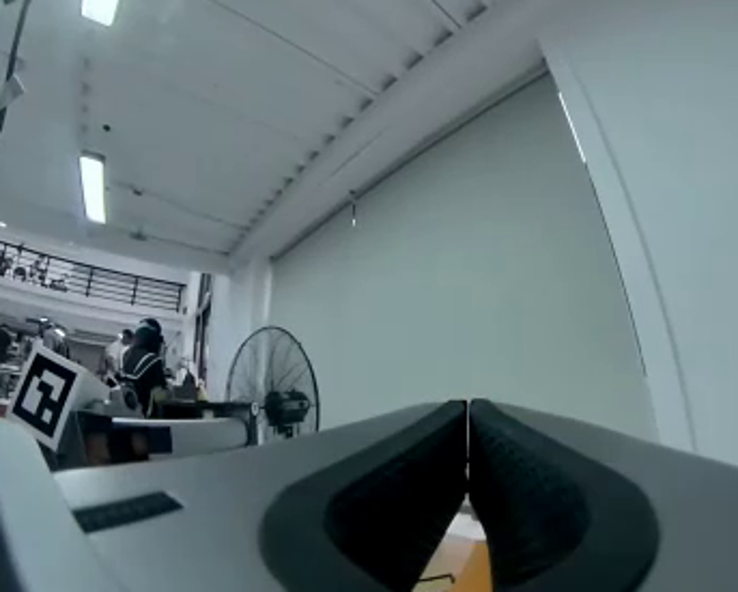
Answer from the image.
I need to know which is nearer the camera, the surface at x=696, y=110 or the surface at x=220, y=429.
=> The surface at x=220, y=429 is closer.
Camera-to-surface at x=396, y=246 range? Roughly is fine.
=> The surface at x=396, y=246 sits about 2.0 metres away.
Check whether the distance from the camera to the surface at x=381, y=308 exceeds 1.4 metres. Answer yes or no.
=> yes
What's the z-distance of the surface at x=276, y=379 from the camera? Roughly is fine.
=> Approximately 1.7 metres.
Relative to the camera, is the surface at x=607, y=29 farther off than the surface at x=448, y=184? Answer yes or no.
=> no
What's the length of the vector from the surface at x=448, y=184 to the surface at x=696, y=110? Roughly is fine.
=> Just about 1.3 metres.
